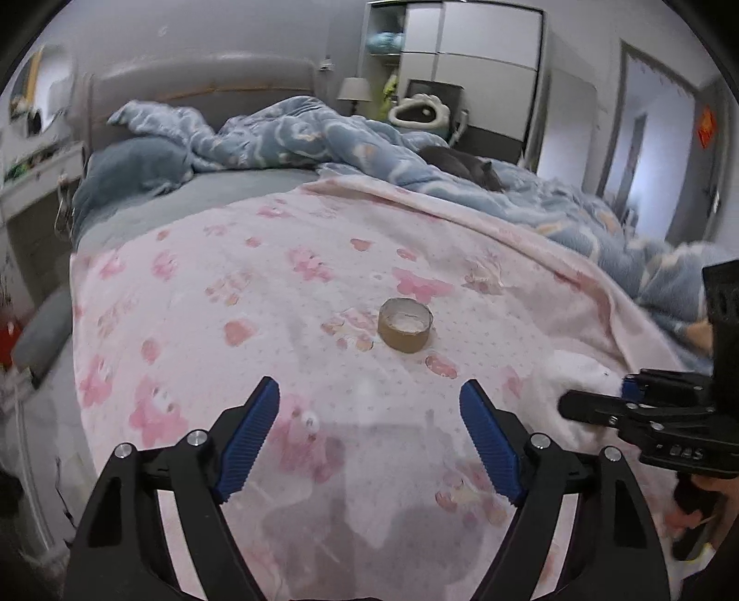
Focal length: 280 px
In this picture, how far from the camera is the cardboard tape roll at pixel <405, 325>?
22.4 cm

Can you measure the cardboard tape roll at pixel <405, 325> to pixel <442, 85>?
213.1 cm

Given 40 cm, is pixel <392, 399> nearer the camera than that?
yes

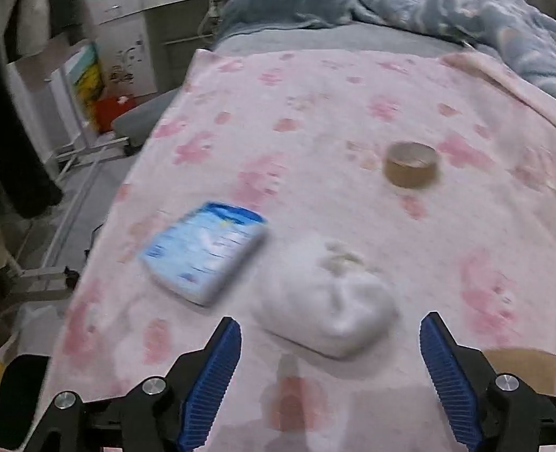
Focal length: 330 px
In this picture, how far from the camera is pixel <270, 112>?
36.8 cm

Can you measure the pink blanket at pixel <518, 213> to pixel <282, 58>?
47.1 cm

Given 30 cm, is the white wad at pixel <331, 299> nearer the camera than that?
yes

